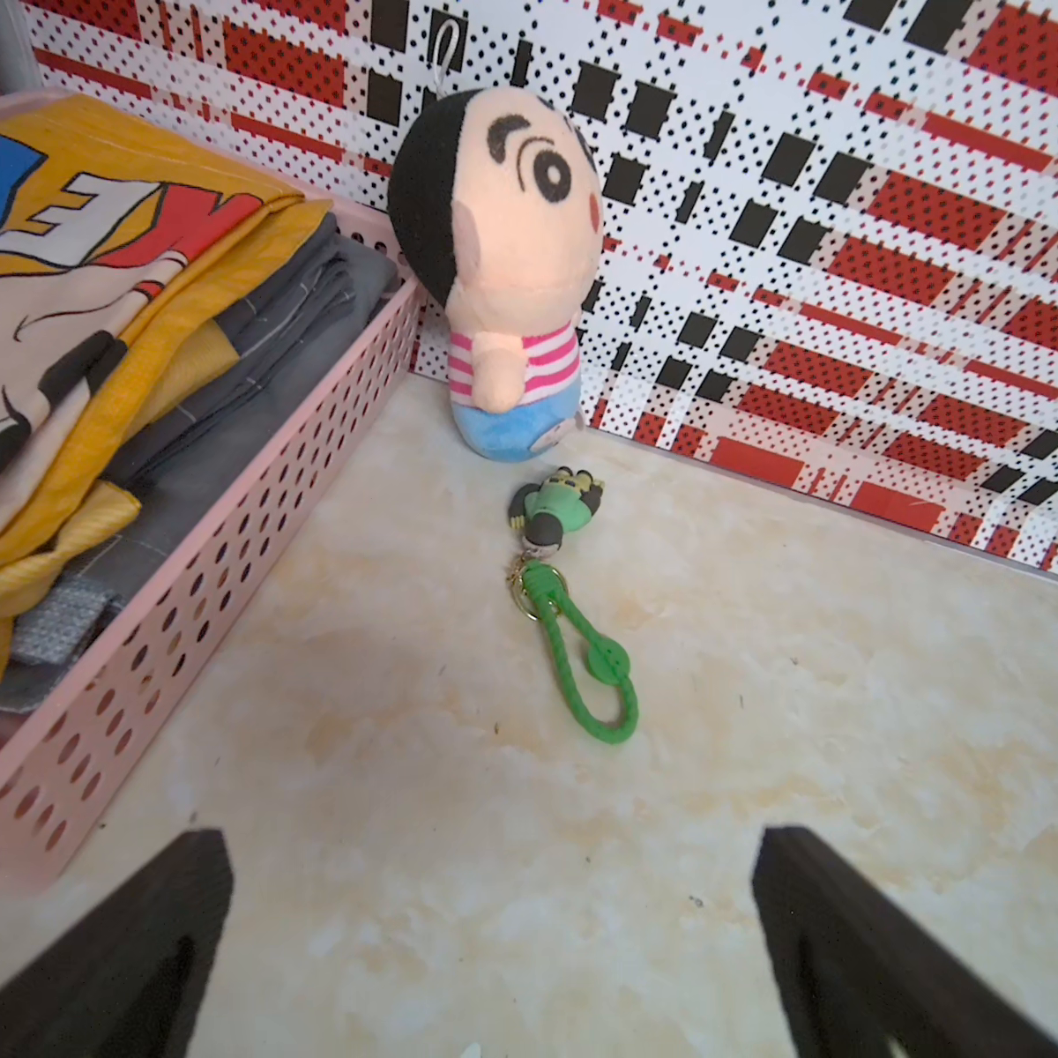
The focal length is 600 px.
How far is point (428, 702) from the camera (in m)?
0.26
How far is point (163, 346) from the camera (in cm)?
21.9
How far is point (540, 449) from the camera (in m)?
0.35
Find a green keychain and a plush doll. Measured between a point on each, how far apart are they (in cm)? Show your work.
Green keychain: at (555, 504), depth ≈ 32.7 cm
Plush doll: at (495, 182), depth ≈ 25.2 cm
Difference across the image ≈ 13.1 cm
Depth difference = 32.7 - 25.2 = 7.5 cm
Distance = √(difference across the image² + depth difference²) = √(13.1² + 7.5²) = 15.1 cm
